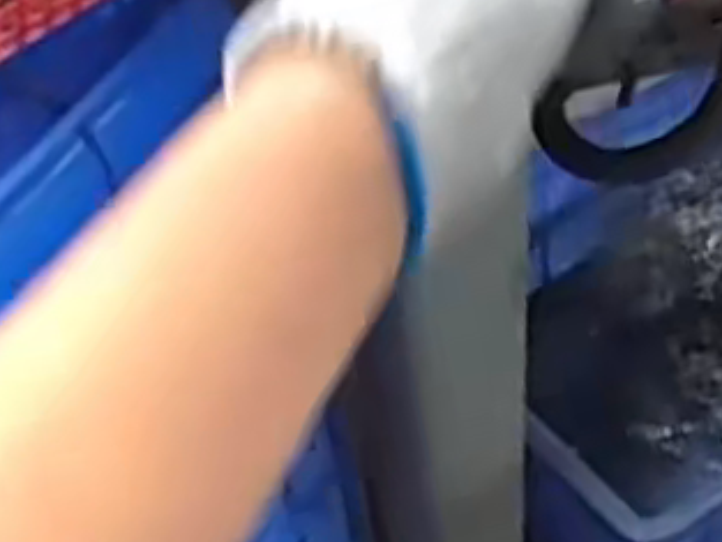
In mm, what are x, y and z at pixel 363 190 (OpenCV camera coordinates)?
(1, -16, 283)

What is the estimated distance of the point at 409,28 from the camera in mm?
281

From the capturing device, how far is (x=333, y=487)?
854mm

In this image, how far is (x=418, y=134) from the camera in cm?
28.7

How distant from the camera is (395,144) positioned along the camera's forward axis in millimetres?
285

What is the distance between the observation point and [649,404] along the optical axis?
1.119 m

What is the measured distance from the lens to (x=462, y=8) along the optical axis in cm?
28.7

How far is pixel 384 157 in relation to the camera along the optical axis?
0.933 ft

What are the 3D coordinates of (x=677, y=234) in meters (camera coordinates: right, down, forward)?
(0.256, -0.030, 1.154)

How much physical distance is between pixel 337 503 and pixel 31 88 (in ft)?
1.294

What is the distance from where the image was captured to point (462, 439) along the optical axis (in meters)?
0.758

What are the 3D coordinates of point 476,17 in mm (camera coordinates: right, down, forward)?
(23, -51, 289)

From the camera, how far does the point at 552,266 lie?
48.93 inches
